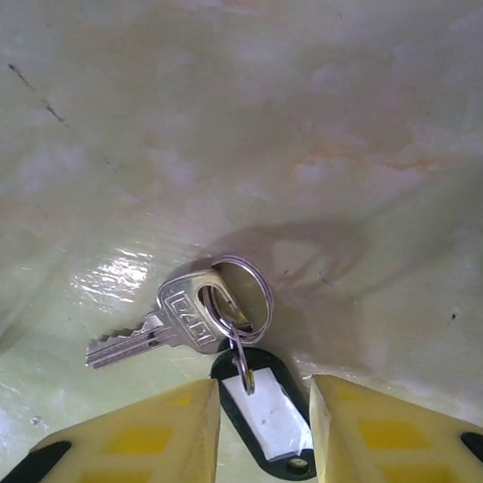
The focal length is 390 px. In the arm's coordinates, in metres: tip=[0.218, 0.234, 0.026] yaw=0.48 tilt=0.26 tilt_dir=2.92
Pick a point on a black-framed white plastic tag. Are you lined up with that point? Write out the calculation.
Black-framed white plastic tag: pixel (270, 418)
Going straight down, the gripper lands at: (272, 368)
Error right in the picture ≈ -0.001 m
Error up in the picture ≈ -0.015 m
Picture right, in the arm's axes = (cos(yaw), sin(yaw)) = (cos(0.48), sin(0.48)) = (0.887, 0.462)
Picture up, in the arm's axes = (-sin(yaw), cos(yaw)) = (-0.462, 0.887)
Move = error right * picture right + error up * picture up = -0.001 * (0.887, 0.462) + (-0.015) * (-0.462, 0.887) = (0.006, -0.014) m
Target = tip + move = (0.218, 0.234) + (0.006, -0.014) = (0.224, 0.220) m
Distance to move = sqrt(0.006^2 + (-0.014)^2) = 0.015 m
Lined up (within 0.02 m)? 0.015 < 0.02, so yes
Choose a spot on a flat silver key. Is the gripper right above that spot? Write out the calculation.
Flat silver key: pixel (159, 330)
Going straight down, the gripper lands at: (272, 368)
Error right in the picture ≈ -0.033 m
Error up in the picture ≈ 0.007 m
Picture right, in the arm's axes = (cos(yaw), sin(yaw)) = (cos(0.48), sin(0.48)) = (0.887, 0.462)
Picture up, in the arm's axes = (-sin(yaw), cos(yaw)) = (-0.462, 0.887)
Move = error right * picture right + error up * picture up = -0.033 * (0.887, 0.462) + 0.007 * (-0.462, 0.887) = (-0.033, -0.009) m
Target = tip + move = (0.218, 0.234) + (-0.033, -0.009) = (0.185, 0.225) m
Distance to move = sqrt((-0.033)^2 + (-0.009)^2) = 0.034 m
Lined up (within 0.02 m)? 0.034 >= 0.02, so no
